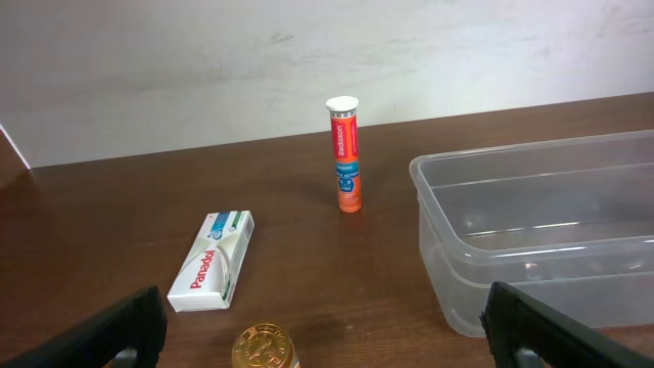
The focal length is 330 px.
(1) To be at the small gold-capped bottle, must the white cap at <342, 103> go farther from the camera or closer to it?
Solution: closer
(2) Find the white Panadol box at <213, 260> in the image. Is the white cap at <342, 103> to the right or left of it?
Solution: right
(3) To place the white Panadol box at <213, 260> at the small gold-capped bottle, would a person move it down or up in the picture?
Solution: down
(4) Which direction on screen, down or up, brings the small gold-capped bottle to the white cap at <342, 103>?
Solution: up
